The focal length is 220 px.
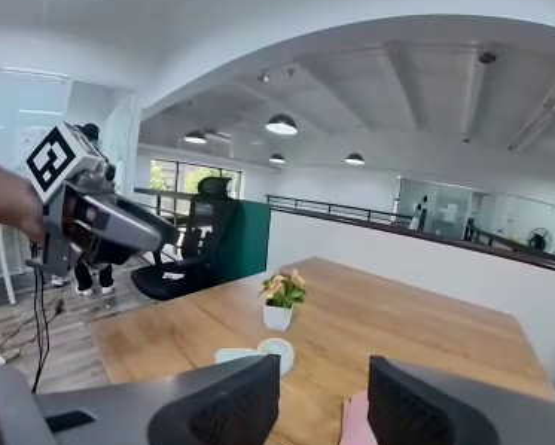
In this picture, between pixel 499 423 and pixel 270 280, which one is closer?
pixel 499 423

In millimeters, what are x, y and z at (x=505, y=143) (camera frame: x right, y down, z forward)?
(5497, -2221, 3746)

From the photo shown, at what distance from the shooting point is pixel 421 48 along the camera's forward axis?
2.536 metres

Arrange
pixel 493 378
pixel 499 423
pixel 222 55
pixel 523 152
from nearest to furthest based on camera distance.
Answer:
pixel 499 423, pixel 493 378, pixel 222 55, pixel 523 152

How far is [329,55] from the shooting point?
3.354 meters

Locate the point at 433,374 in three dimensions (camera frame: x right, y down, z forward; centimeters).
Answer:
(6.1, 6.1, 6.4)

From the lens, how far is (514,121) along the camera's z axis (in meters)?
2.876

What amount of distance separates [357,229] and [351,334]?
0.635m

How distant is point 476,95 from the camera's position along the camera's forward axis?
111.29 inches

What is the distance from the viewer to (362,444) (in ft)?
0.645

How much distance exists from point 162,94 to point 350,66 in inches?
119.74

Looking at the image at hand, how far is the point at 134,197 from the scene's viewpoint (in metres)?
3.355

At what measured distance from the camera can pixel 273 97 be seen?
4918mm

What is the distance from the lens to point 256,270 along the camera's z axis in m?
1.536

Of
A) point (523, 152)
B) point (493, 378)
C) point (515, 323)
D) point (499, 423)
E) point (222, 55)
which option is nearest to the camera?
point (499, 423)

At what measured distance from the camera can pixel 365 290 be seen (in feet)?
2.586

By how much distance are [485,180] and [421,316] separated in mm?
6032

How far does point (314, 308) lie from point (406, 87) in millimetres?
4821

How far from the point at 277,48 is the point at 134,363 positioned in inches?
77.37

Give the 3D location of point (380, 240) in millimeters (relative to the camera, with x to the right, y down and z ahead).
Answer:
(478, 79, 975)

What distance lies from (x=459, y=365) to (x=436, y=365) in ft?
0.216

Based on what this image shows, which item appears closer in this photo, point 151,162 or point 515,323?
point 515,323

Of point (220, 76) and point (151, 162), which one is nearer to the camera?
point (220, 76)
